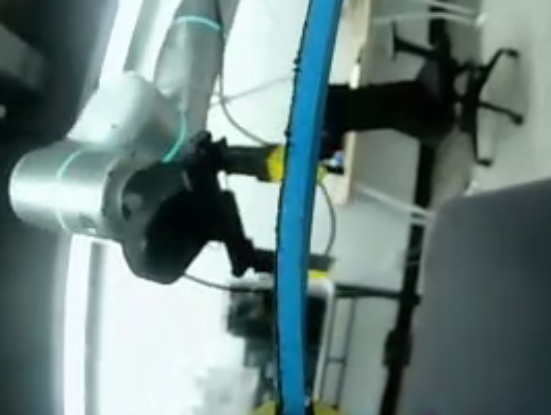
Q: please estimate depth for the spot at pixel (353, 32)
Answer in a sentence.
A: In this image, the depth of the spot at pixel (353, 32) is roughly 298.7 centimeters.
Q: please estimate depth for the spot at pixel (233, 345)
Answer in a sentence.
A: In this image, the depth of the spot at pixel (233, 345) is roughly 314.1 centimeters.
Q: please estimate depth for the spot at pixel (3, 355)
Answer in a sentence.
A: In this image, the depth of the spot at pixel (3, 355) is roughly 288.5 centimeters.
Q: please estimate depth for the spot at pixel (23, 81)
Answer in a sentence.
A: In this image, the depth of the spot at pixel (23, 81) is roughly 251.2 centimeters.
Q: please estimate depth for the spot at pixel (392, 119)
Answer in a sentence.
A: In this image, the depth of the spot at pixel (392, 119) is roughly 210.1 centimeters.
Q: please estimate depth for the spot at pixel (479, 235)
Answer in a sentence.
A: In this image, the depth of the spot at pixel (479, 235) is roughly 64.8 centimeters.
